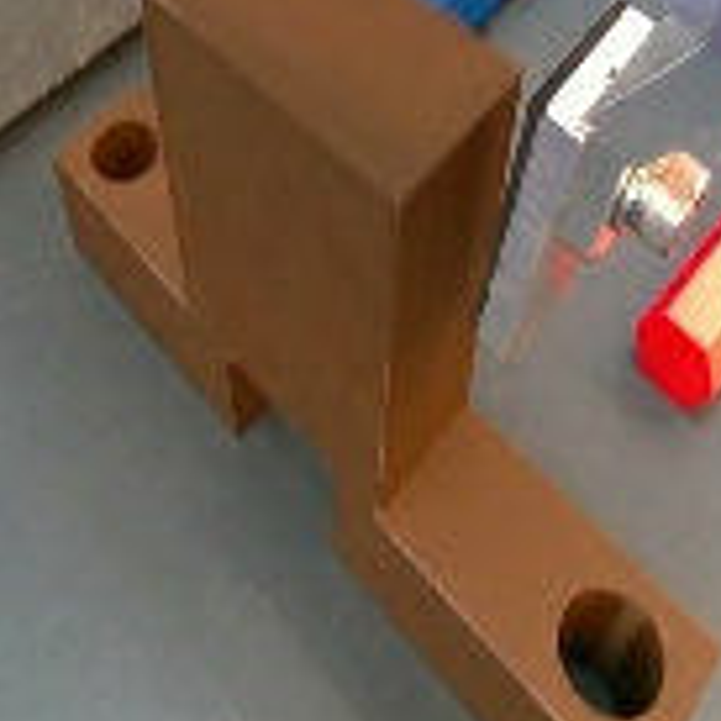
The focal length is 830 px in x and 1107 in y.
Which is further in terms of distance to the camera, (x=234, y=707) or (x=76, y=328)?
(x=76, y=328)

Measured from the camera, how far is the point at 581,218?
0.117 meters

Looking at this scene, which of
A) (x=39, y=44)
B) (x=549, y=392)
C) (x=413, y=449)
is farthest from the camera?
(x=39, y=44)

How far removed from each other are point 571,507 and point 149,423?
0.351 ft

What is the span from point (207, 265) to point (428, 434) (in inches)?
2.10

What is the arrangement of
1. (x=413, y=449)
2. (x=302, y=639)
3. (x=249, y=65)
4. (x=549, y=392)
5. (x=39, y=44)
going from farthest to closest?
(x=39, y=44) → (x=549, y=392) → (x=302, y=639) → (x=413, y=449) → (x=249, y=65)

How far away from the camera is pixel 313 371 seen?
0.161m

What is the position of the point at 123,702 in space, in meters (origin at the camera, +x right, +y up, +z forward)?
(-0.053, -0.058, 0.184)

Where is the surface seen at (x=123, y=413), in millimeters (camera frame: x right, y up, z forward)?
(-64, -11, 217)

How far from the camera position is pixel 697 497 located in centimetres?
21.2

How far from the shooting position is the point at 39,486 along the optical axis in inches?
8.12

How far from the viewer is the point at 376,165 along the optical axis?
0.391ft

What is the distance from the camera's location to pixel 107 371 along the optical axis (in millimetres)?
222

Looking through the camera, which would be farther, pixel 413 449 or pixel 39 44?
pixel 39 44

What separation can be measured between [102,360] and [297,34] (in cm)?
11.8

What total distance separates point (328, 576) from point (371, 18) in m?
0.104

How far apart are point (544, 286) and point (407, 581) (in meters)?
0.066

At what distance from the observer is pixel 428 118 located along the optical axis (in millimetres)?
123

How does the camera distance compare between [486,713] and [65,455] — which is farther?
[65,455]

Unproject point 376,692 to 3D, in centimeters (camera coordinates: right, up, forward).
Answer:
(0.3, -5.5, 18.8)

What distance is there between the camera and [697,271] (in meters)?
0.223

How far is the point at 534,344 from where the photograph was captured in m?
0.231

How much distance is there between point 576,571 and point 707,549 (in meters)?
0.054
